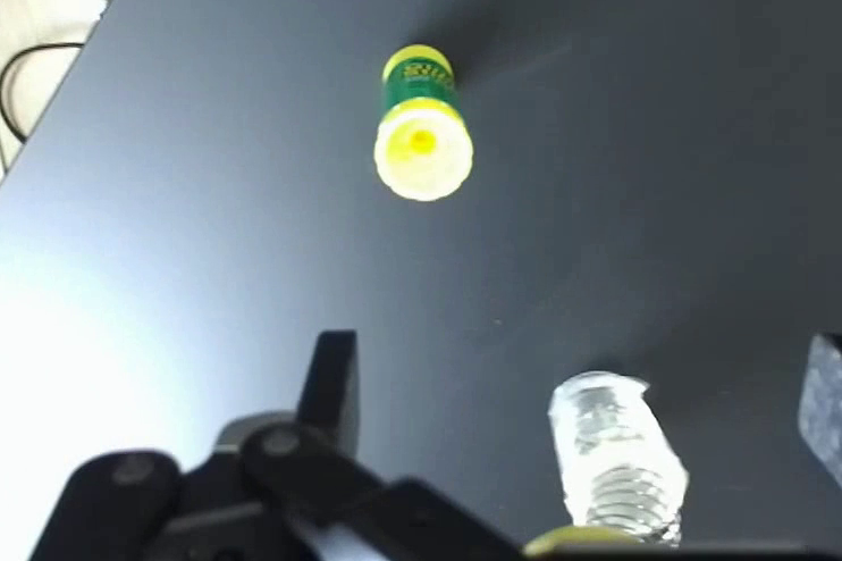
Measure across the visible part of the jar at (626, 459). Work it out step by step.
True size ≈ 5.4 cm
Edge pixels: (560, 472), (673, 450)
Size in pixels = √((673 - 560)² + (472 - 450)²) = 115 px
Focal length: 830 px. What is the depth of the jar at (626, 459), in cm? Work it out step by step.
Distance from the camera = focal length · true size / size in pixels = 830 · 5.4 / 115 = 39.0 cm
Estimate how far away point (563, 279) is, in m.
0.418
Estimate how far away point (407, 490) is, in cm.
9.7
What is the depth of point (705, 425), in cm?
45.9
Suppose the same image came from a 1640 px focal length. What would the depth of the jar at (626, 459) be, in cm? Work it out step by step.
Distance from the camera = focal length · true size / size in pixels = 1640 · 5.4 / 115 = 77.0 cm
